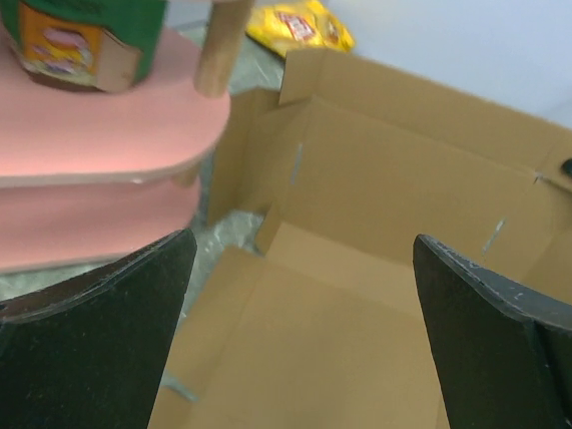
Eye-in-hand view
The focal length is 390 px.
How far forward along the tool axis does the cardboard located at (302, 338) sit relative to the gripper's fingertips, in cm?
8.6

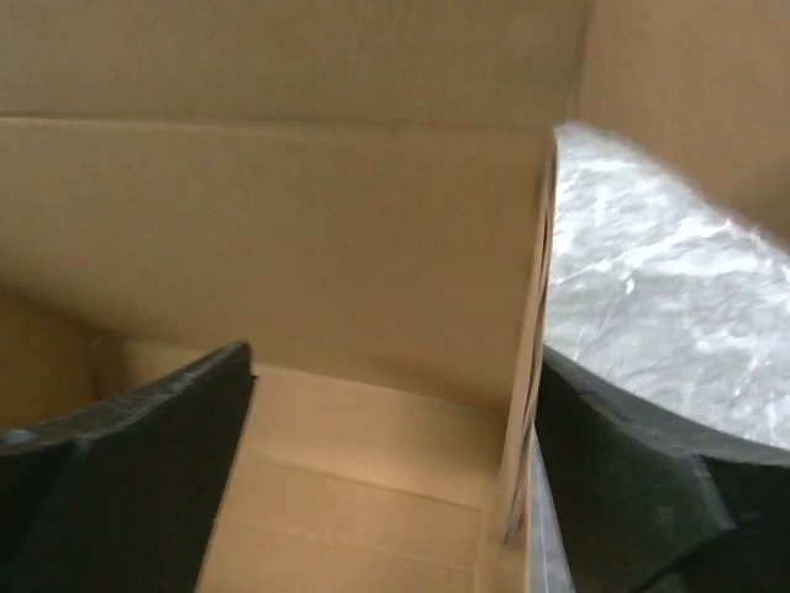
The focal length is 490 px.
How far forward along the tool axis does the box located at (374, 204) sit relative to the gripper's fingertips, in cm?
3.6

